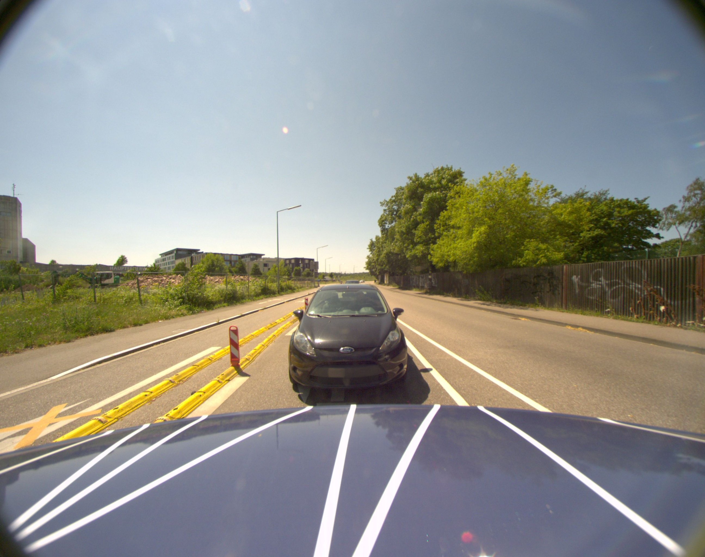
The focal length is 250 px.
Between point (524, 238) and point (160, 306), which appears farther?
point (524, 238)

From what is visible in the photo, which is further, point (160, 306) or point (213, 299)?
point (213, 299)

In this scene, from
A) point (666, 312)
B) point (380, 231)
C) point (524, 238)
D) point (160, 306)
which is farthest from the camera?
point (380, 231)

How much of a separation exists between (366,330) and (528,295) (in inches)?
512

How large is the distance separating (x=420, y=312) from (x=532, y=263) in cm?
646

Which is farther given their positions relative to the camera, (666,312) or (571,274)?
(571,274)

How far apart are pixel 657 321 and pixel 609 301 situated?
1.69m

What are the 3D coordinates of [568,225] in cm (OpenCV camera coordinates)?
(1182, -306, 1367)

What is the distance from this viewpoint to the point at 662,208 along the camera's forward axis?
164 feet

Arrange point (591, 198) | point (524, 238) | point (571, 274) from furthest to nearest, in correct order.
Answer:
point (591, 198)
point (524, 238)
point (571, 274)

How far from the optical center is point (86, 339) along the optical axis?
273 inches

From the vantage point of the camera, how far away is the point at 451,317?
10868 millimetres

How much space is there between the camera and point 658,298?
776 centimetres

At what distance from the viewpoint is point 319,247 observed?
174 feet

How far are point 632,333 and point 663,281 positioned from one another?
7.42ft

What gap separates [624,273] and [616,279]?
327mm

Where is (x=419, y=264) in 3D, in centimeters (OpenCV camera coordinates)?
(745, -187, 2825)

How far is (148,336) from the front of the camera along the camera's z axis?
24.8ft

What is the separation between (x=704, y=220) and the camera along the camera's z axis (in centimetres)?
4558

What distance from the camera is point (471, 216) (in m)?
14.5

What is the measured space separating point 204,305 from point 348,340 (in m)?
12.8

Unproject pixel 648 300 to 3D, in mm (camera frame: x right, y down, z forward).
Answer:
(9190, 599, 7717)

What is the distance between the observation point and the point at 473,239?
14246 millimetres
